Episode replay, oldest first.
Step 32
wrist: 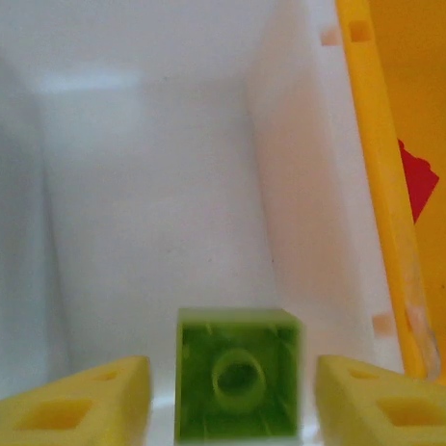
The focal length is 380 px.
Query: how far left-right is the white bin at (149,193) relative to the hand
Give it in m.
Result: That's 0.038 m to the left.
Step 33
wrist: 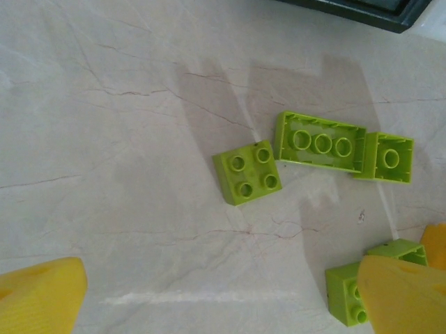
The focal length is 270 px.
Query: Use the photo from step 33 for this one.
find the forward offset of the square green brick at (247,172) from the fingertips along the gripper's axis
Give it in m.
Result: About 0.073 m.
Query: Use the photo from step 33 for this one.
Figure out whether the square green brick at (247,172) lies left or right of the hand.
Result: Right, as far as I can tell.
